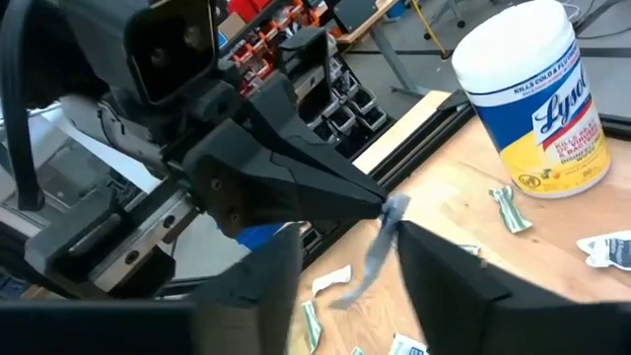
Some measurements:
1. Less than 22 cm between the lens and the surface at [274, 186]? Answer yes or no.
yes
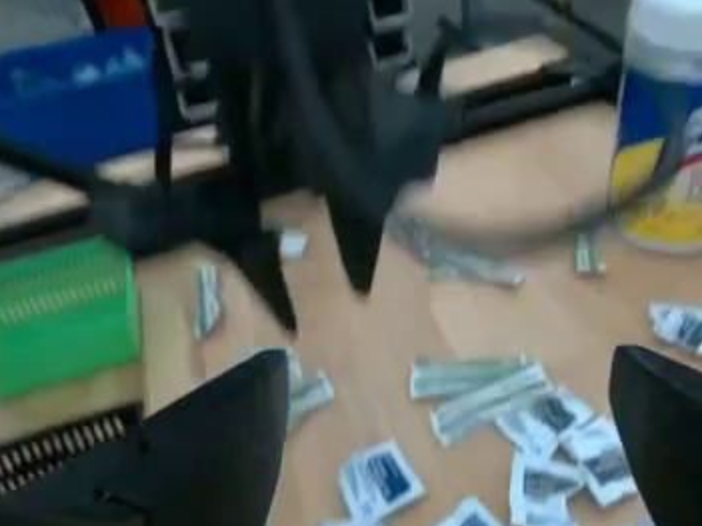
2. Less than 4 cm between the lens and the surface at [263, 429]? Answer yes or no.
no
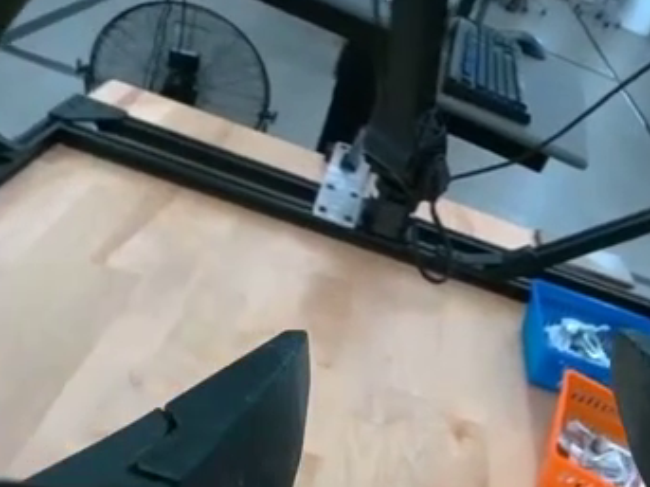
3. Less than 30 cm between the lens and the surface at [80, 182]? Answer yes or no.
no
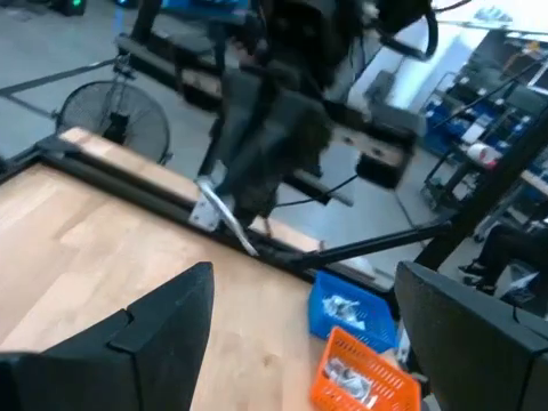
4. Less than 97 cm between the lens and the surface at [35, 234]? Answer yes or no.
yes
